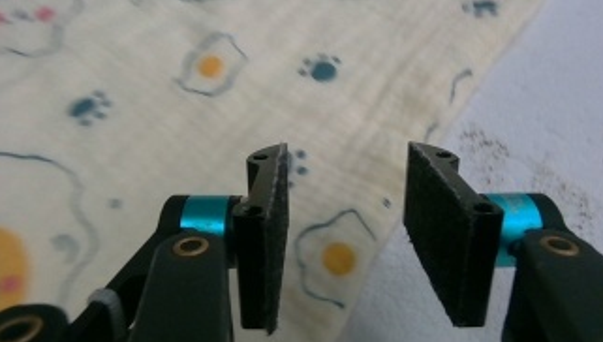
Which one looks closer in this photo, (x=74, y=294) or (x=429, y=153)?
(x=429, y=153)

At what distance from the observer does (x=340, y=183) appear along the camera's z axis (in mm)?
133

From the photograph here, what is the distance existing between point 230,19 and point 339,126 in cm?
7.1

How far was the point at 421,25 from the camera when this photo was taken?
168 millimetres

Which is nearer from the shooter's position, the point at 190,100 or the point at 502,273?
the point at 502,273

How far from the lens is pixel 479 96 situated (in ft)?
0.490

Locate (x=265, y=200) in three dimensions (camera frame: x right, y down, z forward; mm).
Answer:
(-7, 5, 75)

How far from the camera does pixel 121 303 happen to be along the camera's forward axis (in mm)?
64

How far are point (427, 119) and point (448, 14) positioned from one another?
0.190ft

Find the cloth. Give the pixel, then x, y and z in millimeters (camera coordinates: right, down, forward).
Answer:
(190,59), at (-44, -45, 162)

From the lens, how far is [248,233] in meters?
0.071

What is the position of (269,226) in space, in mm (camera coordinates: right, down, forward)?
(-6, 10, 73)

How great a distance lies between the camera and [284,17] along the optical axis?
172 millimetres

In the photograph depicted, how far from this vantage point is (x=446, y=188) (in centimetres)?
7.9

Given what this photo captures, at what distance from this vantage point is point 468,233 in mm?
69

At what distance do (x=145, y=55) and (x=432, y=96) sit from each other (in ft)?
0.373

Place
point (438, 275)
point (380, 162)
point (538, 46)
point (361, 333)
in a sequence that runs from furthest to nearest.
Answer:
point (538, 46), point (380, 162), point (361, 333), point (438, 275)

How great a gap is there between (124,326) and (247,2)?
0.151m
